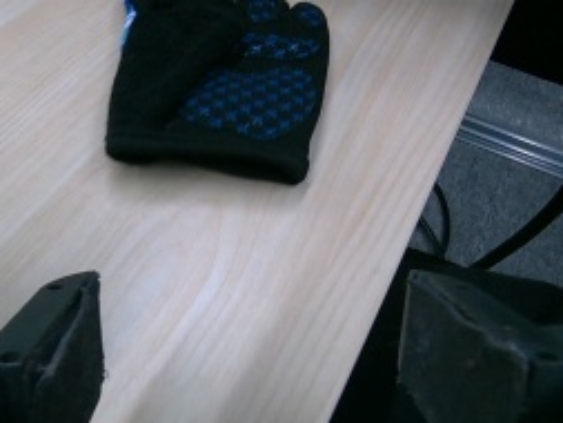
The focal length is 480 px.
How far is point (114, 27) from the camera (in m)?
0.22
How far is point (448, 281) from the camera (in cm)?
9.2
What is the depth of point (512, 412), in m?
0.07
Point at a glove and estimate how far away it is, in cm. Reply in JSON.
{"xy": [219, 87], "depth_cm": 17.9}
